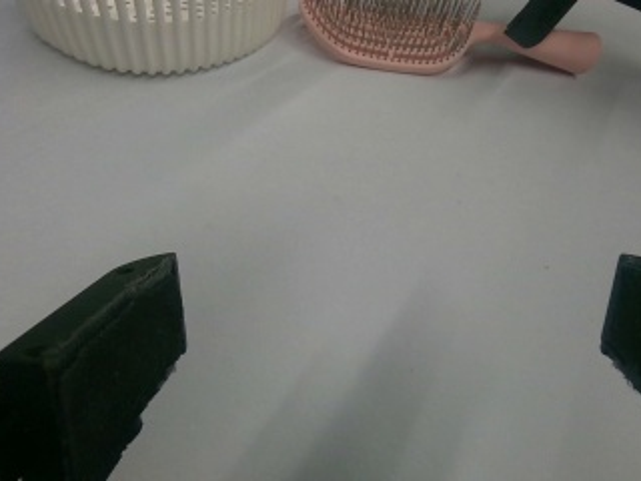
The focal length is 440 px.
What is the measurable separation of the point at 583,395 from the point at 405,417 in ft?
0.248

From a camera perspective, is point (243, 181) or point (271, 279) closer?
point (271, 279)

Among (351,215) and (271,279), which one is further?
(351,215)

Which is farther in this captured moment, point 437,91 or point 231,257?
point 437,91

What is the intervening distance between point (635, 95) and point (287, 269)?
32.1 cm

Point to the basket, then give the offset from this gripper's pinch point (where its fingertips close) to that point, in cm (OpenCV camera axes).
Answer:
(149, 35), offset (-10.2, -10.8, 10.7)

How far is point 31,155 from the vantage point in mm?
198

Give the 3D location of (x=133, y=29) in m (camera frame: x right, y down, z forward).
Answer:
(-0.089, -0.101, 0.214)

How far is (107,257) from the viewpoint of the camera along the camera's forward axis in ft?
0.568

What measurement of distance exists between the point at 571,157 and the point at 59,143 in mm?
280

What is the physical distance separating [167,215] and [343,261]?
0.253ft

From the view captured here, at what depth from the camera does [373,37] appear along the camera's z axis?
288 mm

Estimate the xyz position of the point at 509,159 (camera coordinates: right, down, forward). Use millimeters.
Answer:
(112, -48, 248)

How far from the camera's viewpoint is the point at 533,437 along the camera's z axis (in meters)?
0.151

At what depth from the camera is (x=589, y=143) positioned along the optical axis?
0.271m

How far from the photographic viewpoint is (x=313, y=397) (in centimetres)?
15.0

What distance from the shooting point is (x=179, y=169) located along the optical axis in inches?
8.11

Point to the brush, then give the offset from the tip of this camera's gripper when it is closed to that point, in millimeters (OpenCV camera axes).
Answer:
(391, 31), offset (31, -152, 183)

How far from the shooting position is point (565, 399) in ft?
0.530
